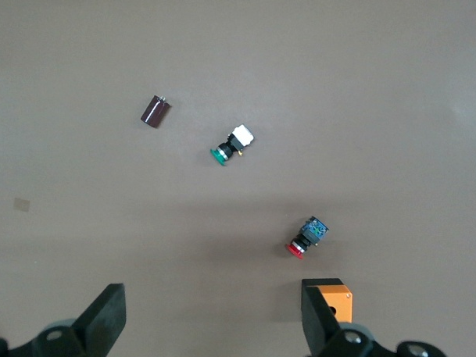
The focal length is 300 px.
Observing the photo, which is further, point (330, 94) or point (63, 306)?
point (63, 306)

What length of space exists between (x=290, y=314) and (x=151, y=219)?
1.095 feet

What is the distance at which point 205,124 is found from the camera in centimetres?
56.1

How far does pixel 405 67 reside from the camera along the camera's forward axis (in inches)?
21.64

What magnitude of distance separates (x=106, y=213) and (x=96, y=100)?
214 millimetres

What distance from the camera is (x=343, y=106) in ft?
1.83

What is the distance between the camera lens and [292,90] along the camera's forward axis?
55.4 centimetres

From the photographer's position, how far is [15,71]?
55.4 centimetres

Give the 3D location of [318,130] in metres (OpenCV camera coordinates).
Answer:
(0.149, -0.089, 0.561)

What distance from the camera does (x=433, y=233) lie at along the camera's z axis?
578mm

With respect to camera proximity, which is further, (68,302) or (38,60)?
(68,302)

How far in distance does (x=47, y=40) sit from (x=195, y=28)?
271 mm

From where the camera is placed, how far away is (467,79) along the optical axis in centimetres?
55.1

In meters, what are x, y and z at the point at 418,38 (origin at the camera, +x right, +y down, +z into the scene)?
(0.325, -0.254, 0.545)

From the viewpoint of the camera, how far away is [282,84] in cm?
55.3

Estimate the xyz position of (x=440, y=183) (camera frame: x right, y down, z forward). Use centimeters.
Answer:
(38.3, 1.0, 56.9)

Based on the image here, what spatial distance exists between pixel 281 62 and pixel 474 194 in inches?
17.41

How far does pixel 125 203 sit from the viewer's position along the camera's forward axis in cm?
57.6

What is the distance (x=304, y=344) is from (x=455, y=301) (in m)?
0.31

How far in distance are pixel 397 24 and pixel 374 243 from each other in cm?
40.4
